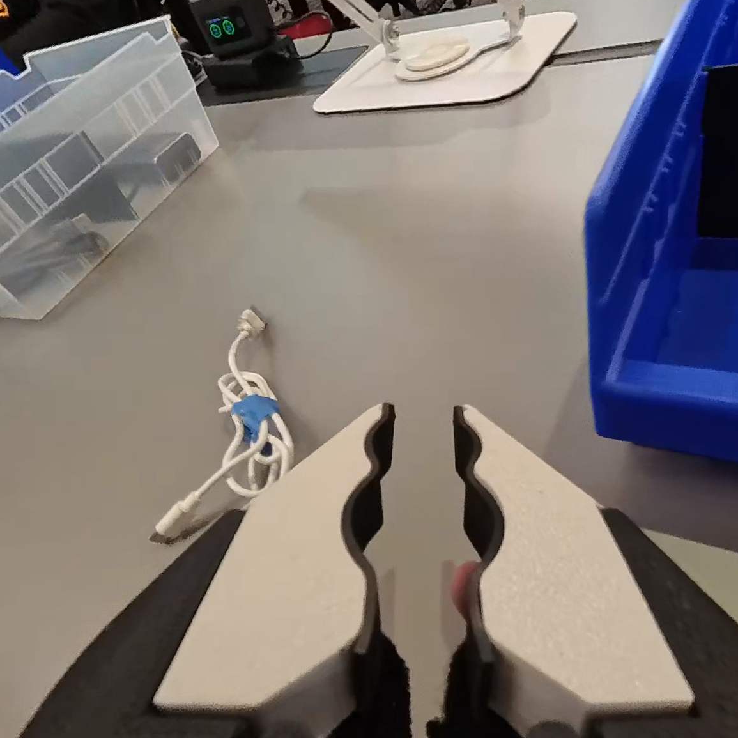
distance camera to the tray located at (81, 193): 0.471 m
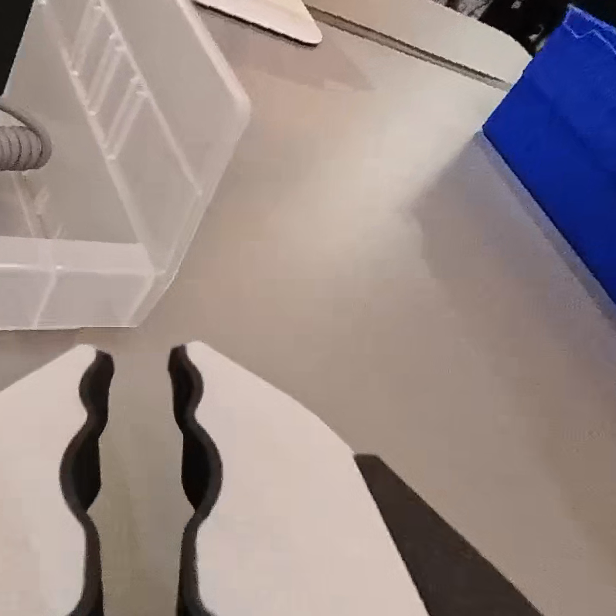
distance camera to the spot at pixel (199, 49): 0.187 m
